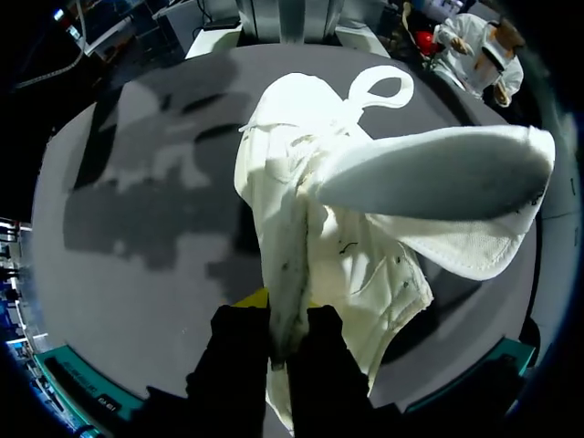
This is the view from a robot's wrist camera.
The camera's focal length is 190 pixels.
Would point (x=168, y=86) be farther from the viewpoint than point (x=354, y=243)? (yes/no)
yes
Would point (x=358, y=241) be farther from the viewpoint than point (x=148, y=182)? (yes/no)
no
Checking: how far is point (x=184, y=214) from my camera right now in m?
0.186 m
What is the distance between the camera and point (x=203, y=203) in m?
0.187 m
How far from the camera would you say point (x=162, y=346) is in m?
0.163 m
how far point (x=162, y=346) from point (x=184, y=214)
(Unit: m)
0.170 m
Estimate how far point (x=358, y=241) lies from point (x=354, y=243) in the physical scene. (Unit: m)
0.004 m
